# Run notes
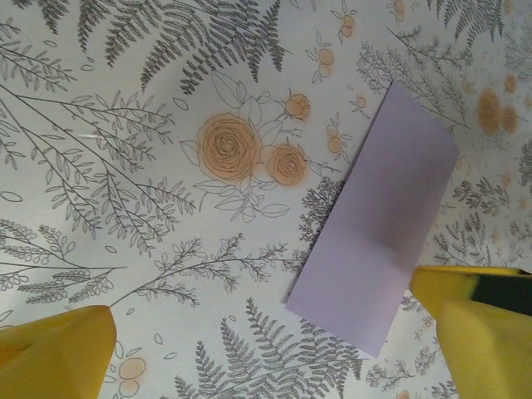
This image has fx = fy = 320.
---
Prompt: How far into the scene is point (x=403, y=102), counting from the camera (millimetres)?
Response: roughly 265 millimeters

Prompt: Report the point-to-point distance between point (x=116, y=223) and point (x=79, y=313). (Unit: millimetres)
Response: roughly 83 millimeters

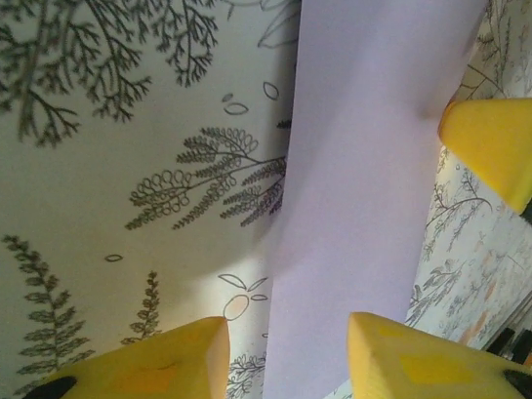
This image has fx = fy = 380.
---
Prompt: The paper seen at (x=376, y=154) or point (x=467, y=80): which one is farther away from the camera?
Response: point (x=467, y=80)

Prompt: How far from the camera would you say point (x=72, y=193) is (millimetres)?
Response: roughly 66 millimeters

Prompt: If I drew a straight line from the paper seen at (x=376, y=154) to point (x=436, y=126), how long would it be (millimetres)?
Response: roughly 41 millimeters

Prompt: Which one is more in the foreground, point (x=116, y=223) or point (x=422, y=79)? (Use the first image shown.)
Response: point (x=116, y=223)

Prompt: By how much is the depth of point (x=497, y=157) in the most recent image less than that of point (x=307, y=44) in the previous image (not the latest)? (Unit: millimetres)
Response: 107 millimeters

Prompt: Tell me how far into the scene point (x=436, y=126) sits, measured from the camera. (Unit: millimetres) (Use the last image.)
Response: roughly 149 millimeters

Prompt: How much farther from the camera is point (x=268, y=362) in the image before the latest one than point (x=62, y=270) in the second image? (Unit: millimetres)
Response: 136 millimeters

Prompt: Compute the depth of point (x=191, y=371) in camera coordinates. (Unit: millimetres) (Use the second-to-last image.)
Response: roughly 181 millimeters

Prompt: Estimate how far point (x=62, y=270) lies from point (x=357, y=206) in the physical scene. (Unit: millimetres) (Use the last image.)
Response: roughly 91 millimeters

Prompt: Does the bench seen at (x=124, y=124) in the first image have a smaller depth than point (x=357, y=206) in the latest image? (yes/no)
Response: no

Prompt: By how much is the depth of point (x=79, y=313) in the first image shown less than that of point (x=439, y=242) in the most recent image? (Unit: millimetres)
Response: 112 millimeters

